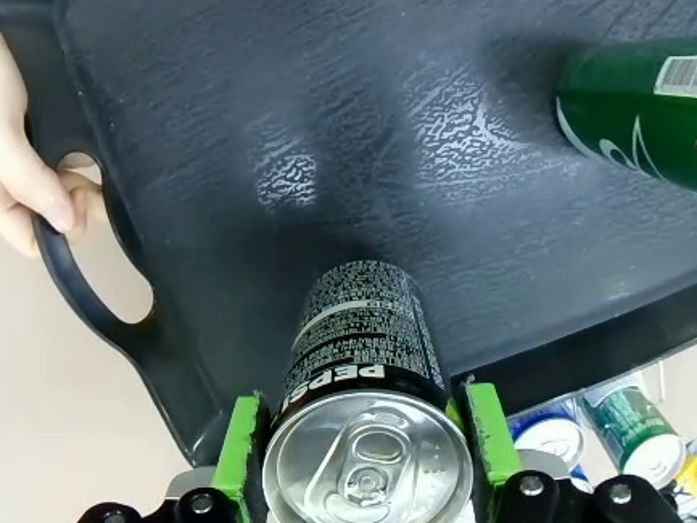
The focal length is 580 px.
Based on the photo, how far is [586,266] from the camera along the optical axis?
0.300m

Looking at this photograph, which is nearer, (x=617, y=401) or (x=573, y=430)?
(x=573, y=430)

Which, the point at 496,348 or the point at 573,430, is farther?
the point at 573,430

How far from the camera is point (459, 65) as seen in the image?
0.269 meters

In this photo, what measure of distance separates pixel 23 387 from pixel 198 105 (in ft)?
1.272

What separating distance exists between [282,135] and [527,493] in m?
0.215

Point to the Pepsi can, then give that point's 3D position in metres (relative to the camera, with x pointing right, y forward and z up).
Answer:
(362, 425), at (0.004, 0.135, -0.039)

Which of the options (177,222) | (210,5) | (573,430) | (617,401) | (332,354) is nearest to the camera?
(332,354)

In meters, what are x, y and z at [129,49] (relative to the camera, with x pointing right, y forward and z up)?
(-0.108, 0.264, 0.107)

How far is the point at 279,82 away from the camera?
272mm

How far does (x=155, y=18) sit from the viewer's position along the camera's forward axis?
260 mm

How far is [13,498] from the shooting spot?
0.548 metres

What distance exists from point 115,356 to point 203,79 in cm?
31.0

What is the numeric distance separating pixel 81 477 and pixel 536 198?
20.28 inches

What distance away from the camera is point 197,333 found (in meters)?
0.315

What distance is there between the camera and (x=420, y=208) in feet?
0.956

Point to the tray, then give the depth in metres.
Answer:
[371,111], 0.276 metres

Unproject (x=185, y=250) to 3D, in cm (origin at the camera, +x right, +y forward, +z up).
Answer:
(-8.5, 29.9, 0.6)

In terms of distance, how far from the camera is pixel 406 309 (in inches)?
7.88
